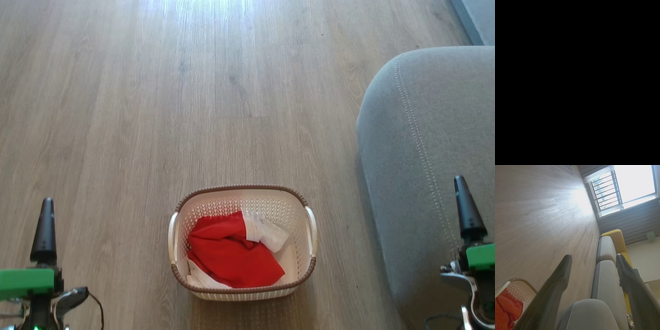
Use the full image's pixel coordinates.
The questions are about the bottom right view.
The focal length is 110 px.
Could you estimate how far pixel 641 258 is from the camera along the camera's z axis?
2.639 metres

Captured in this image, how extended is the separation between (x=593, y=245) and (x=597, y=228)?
1.023m

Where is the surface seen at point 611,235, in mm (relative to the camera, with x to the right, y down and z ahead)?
(879, -319, 2803)

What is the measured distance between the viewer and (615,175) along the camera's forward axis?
2894mm

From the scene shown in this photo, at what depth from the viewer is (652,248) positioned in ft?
9.132

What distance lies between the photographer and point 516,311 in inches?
18.39

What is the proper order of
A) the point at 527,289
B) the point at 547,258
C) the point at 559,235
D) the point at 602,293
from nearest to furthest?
1. the point at 527,289
2. the point at 547,258
3. the point at 559,235
4. the point at 602,293

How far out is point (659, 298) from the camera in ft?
5.995

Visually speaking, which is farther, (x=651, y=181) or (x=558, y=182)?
(x=651, y=181)

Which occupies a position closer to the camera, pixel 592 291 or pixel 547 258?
pixel 547 258

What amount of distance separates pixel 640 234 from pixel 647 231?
23.6 cm

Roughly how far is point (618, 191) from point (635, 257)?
1.944 meters

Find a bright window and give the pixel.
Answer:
(632,180)

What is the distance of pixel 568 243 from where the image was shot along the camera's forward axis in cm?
123.7

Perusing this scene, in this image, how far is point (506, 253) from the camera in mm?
596

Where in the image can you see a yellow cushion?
[614, 238]

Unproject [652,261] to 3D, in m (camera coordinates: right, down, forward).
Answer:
(1.730, 0.329, 2.358)

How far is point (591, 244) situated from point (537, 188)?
1.298 meters

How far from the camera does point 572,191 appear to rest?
1.865 meters
